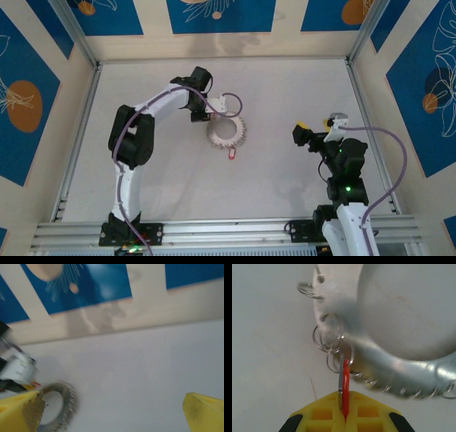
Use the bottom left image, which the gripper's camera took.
### Does the cream wall @ column 198, row 302 lie farther from the camera than the pale table @ column 159, row 363? Format: JSON
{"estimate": true}

### Depth to point column 210, row 311, please. Use metres. Format: JSON
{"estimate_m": 0.508}

### How far into the scene is point column 139, row 353, counting from the camera in metres? Format: JSON
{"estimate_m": 0.460}

### Estimate, in the real 3D scene, the distance from the cream wall @ column 198, row 302 to the pale table @ column 159, row 363. Use metres. Format: JSON
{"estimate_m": 0.288}

### depth from camera for point column 206, row 372
Use metres. Format: JSON
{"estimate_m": 0.336}

### Distance from camera to point column 198, row 342: does it exceed 0.3 m? Format: JSON
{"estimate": true}

